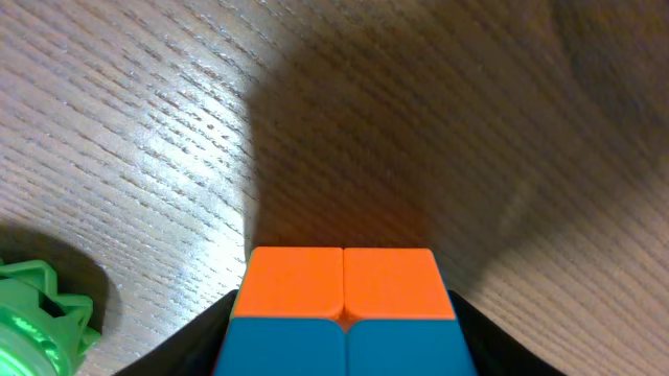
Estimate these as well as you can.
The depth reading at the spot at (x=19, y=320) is 85 millimeters.
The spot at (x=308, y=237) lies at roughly 94 millimeters from the camera.
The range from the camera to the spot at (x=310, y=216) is 91 millimeters.
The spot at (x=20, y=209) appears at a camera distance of 89 millimeters.
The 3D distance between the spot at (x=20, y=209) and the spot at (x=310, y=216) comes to 77 millimeters.
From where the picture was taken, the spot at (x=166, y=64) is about 72 millimeters away.
